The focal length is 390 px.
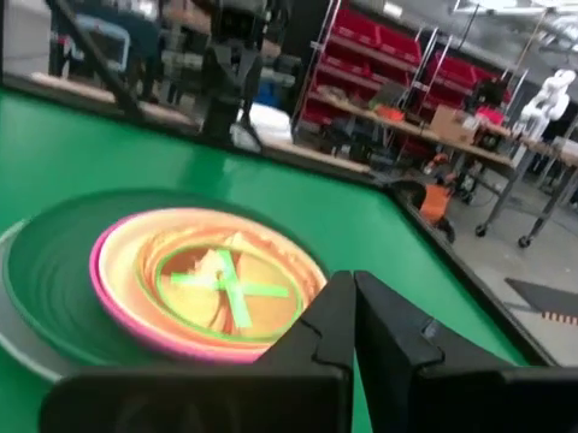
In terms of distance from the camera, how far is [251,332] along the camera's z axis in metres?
0.279

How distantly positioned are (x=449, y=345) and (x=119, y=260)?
28.2cm

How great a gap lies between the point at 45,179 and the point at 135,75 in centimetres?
192.5

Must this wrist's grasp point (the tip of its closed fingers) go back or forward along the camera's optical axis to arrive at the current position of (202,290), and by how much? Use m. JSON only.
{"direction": "forward", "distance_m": 0.209}

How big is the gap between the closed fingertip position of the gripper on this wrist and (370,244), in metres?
0.454

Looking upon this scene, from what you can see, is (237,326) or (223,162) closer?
(237,326)

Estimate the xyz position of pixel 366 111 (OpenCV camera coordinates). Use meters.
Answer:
(0.578, -0.779, 2.876)

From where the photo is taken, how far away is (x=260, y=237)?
392mm

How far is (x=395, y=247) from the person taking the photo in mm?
575

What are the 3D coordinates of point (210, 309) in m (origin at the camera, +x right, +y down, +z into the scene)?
(-0.059, 0.070, 0.299)

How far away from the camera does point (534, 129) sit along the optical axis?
3.134m

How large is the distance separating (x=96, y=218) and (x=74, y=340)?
0.154 metres

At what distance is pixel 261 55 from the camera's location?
514mm

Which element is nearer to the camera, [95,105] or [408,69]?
[95,105]

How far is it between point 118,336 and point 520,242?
3.947 metres

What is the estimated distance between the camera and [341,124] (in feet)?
9.599

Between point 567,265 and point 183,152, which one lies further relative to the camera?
point 567,265

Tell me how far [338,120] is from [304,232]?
8.495 feet

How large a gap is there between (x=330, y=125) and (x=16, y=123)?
8.424 ft

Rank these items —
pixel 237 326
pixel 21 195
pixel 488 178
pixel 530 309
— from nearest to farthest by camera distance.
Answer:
pixel 237 326 < pixel 21 195 < pixel 530 309 < pixel 488 178

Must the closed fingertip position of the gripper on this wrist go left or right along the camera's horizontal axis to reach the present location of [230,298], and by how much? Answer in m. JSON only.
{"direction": "left", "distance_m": 0.064}

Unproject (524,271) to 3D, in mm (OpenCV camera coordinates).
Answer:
(1853, 432, 2956)

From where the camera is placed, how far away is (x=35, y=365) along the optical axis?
22.1cm

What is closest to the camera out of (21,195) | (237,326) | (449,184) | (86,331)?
(86,331)

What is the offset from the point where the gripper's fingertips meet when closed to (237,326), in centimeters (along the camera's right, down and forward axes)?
(-5.4, 6.1, 17.7)

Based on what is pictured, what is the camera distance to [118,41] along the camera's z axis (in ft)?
6.495

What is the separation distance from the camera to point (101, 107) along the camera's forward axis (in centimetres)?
63.7
